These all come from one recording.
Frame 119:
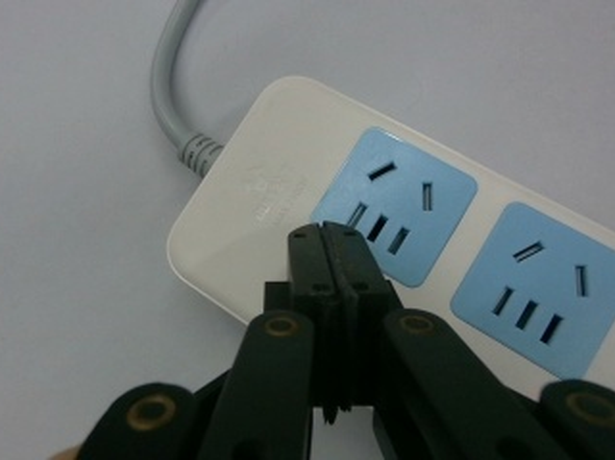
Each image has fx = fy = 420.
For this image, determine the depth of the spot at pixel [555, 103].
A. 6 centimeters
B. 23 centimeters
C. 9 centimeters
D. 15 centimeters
D. 15 centimeters
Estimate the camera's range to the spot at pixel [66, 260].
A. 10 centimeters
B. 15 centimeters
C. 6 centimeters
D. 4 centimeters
B. 15 centimeters
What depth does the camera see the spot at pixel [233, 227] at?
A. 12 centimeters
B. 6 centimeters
A. 12 centimeters
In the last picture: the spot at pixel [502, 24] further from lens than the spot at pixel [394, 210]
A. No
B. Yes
B. Yes
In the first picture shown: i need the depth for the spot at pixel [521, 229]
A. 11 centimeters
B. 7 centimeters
A. 11 centimeters
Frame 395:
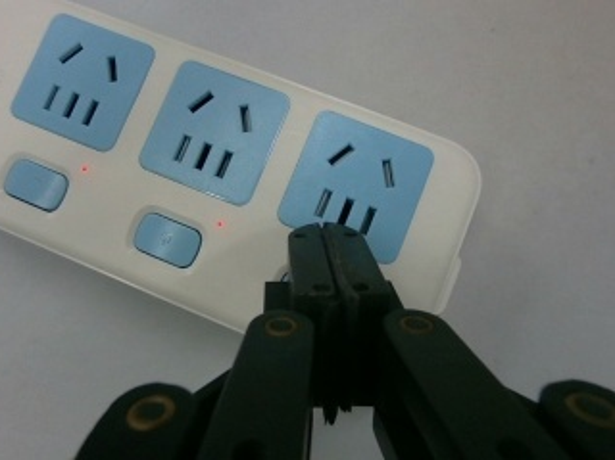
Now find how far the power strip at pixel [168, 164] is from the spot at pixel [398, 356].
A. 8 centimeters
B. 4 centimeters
A. 8 centimeters
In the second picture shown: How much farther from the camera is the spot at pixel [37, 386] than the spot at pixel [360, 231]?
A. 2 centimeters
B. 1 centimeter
A. 2 centimeters
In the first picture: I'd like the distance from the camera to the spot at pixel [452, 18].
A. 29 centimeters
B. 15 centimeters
B. 15 centimeters
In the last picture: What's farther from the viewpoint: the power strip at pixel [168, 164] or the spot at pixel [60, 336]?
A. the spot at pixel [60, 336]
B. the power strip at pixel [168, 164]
A. the spot at pixel [60, 336]
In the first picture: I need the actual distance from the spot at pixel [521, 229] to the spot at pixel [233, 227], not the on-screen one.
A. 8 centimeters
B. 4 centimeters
A. 8 centimeters
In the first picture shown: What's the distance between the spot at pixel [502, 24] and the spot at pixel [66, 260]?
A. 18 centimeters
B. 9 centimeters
A. 18 centimeters
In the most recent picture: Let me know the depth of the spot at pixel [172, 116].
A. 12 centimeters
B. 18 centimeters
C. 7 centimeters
A. 12 centimeters
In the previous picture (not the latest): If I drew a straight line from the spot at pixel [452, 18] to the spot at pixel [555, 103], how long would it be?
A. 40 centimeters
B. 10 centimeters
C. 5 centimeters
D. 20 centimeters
C. 5 centimeters
